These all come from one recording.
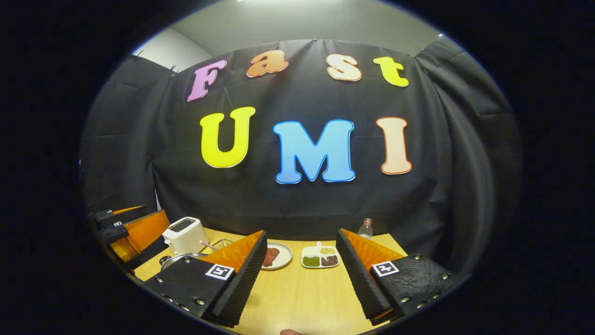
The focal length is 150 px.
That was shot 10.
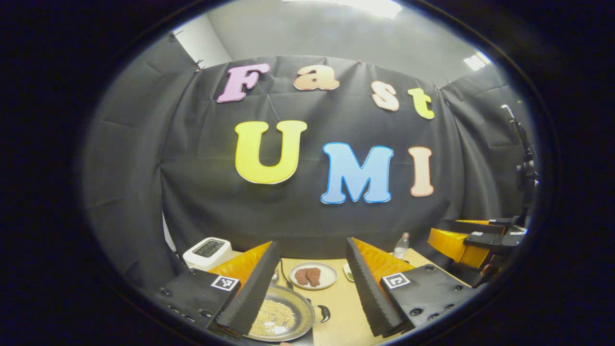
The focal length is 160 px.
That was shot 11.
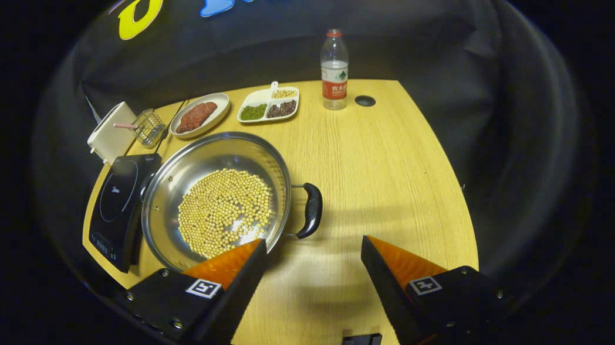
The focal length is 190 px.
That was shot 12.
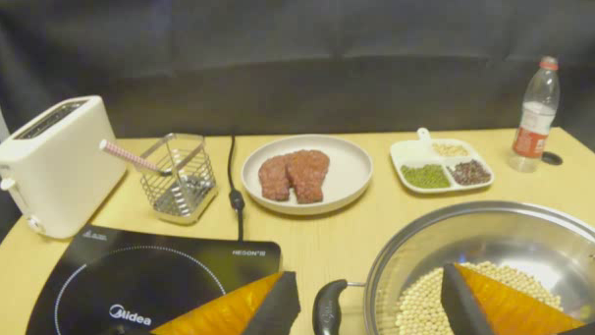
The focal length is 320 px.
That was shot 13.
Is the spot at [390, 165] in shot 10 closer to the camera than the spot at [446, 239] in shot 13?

Nope

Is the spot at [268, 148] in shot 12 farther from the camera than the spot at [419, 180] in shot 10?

Nope

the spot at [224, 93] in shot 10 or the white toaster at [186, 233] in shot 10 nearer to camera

The white toaster at [186, 233] in shot 10

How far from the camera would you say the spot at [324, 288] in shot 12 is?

20.0cm

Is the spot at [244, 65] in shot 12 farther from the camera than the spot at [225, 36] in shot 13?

Nope

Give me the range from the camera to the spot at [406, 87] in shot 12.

48.3cm

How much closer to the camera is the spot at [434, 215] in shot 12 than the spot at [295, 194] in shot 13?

26.1cm

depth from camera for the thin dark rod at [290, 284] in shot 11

45.8cm

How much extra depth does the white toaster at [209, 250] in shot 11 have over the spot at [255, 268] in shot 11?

36.3cm

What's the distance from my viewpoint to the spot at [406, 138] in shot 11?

70.6cm

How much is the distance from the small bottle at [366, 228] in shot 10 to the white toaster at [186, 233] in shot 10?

69.8cm

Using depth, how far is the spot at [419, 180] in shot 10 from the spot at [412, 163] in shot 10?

10.8cm

